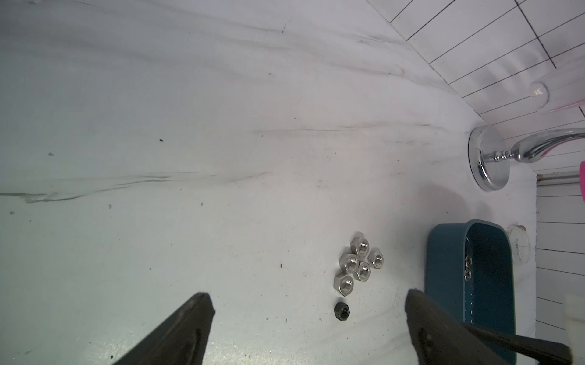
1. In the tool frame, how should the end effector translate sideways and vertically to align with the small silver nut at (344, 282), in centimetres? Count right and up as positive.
[6.3, -15.4]
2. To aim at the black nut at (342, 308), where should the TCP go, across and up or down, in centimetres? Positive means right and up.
[5.7, -17.1]
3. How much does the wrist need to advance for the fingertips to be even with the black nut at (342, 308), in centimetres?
10.7
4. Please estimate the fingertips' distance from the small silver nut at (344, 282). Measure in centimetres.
21.2
